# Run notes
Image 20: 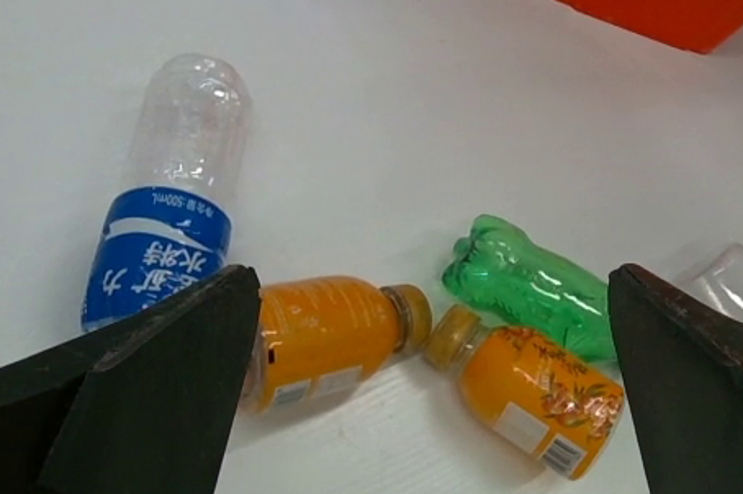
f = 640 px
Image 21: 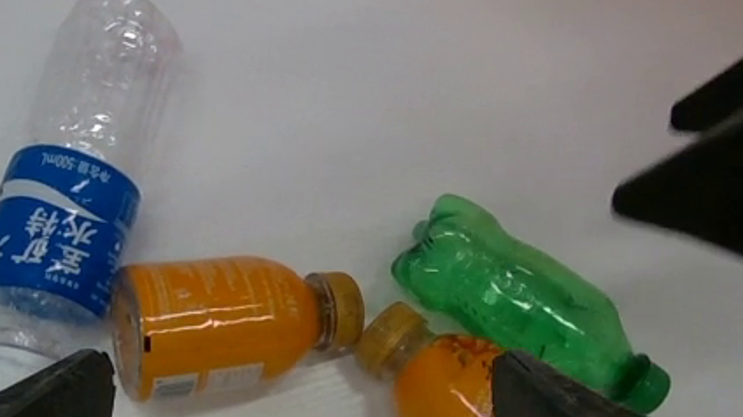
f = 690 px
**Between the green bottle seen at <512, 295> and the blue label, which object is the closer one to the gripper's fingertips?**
blue label

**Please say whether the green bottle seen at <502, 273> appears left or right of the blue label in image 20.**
right

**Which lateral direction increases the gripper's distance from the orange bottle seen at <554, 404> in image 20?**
left

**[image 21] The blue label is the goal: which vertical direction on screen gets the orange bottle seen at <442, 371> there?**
up

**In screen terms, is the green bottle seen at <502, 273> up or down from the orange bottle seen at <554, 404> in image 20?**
up

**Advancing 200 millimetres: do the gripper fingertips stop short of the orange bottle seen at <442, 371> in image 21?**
Nope

